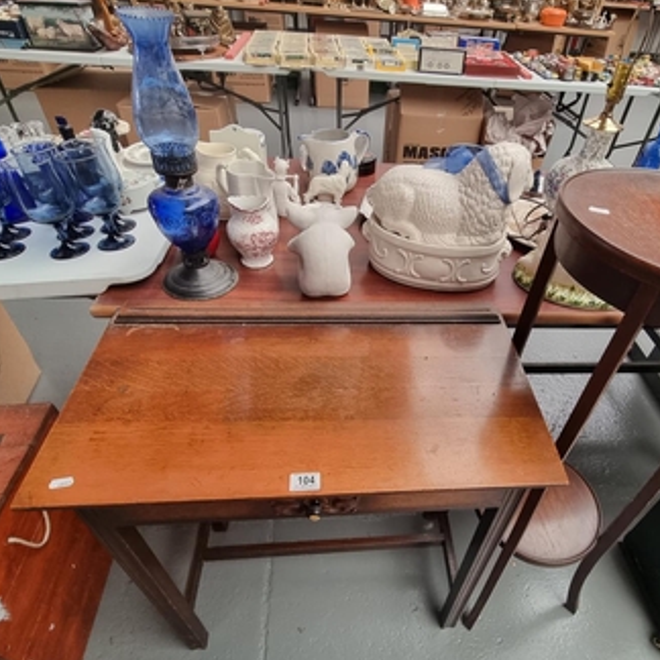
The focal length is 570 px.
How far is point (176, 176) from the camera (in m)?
0.707
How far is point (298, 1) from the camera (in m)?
2.614
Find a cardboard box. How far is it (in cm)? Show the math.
Position in the image: (204, 113)
Opposite edges: (121, 117), (235, 111)
Apparent span = sqrt((235 - 121)**2 + (117 - 111)**2) = 114 px
Real span ~ 38.8 cm
Depth = focal length * real span / apparent span = 570 * 38.8 / 114 = 194.0 cm
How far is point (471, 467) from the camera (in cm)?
61.9
